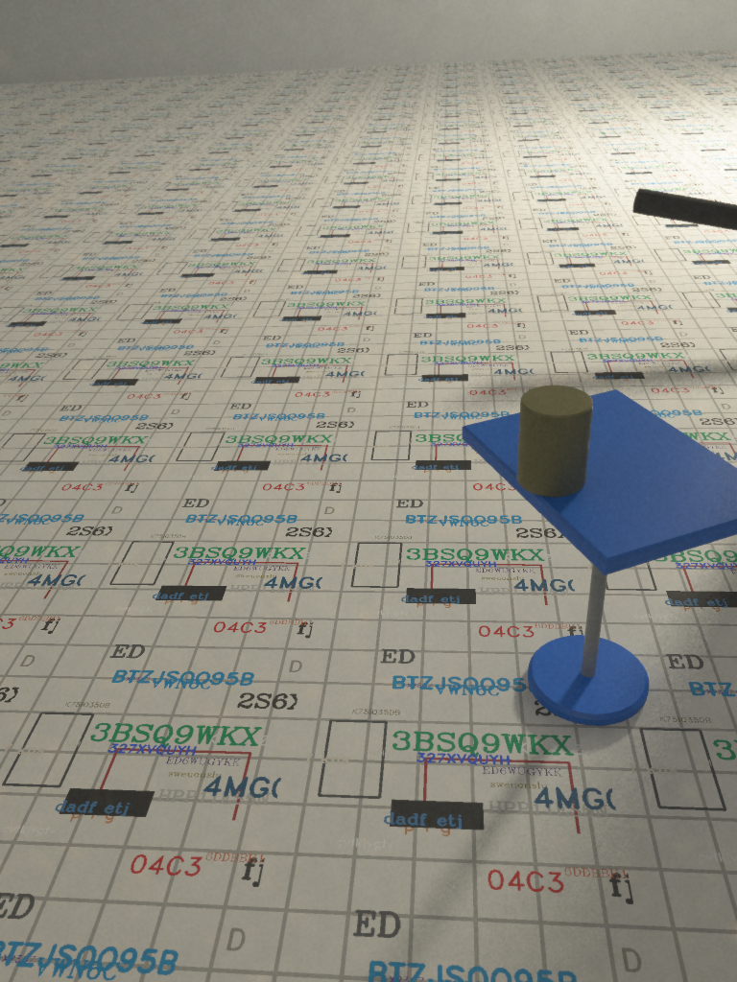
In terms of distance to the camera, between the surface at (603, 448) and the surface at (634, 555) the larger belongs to the surface at (603, 448).
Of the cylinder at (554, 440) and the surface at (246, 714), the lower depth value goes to the cylinder at (554, 440).
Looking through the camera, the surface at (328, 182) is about 1421 millimeters away.
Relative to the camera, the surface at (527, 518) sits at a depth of 568 millimeters.
